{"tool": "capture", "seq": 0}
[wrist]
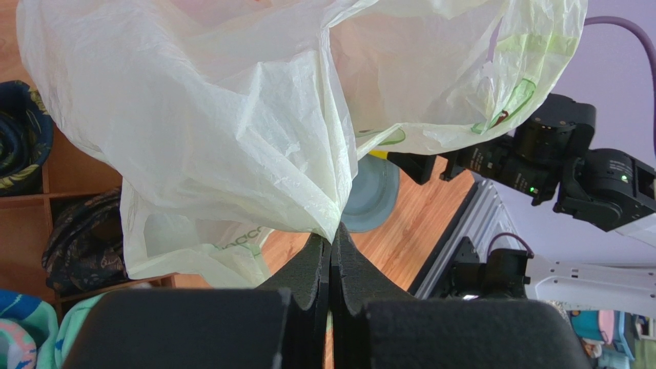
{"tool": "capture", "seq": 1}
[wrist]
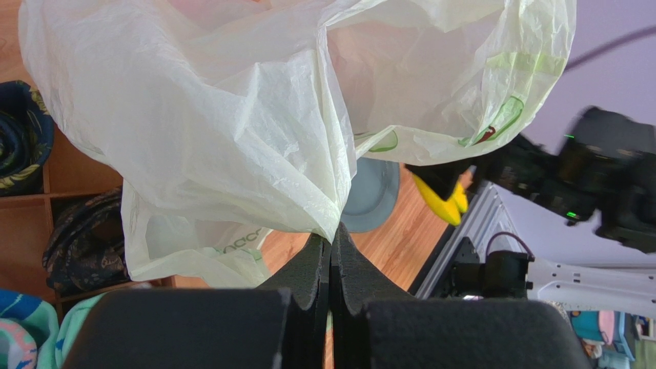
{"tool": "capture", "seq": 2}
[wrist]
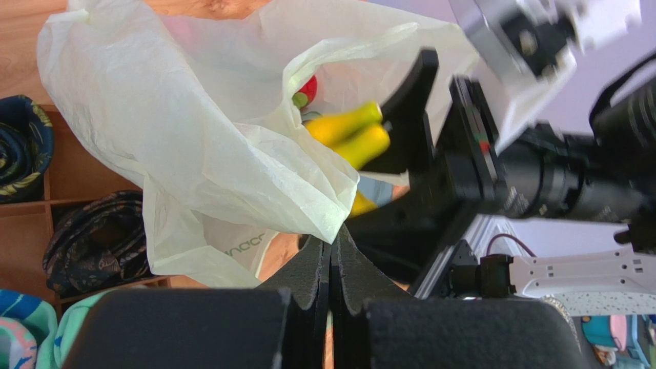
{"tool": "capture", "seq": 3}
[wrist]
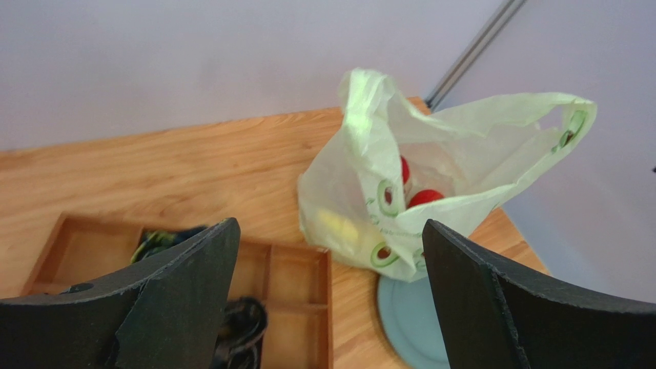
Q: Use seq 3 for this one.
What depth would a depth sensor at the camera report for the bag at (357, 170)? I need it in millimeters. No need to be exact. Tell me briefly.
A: 343 mm from the camera.
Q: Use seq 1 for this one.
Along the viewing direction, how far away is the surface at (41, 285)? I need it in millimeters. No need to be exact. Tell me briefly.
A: Depth: 280 mm.
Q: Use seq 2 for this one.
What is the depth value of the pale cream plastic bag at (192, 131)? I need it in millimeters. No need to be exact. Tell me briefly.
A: Approximately 138 mm.
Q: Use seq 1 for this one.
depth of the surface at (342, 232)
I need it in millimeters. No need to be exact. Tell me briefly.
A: Approximately 131 mm.
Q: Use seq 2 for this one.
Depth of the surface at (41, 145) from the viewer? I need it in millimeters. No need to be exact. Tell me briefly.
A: I'd say 274 mm.
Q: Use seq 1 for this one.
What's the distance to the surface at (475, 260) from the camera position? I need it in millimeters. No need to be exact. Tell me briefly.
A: About 721 mm from the camera.
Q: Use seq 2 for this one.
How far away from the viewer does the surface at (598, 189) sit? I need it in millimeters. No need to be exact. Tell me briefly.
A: Roughly 185 mm.
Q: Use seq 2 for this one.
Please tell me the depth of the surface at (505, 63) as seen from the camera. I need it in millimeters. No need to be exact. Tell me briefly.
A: I'd say 137 mm.
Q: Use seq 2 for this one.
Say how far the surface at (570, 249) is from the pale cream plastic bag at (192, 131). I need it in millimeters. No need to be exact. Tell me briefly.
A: 973 mm or so.
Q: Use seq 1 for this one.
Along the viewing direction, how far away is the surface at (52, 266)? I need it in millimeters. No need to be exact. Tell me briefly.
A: About 245 mm from the camera.
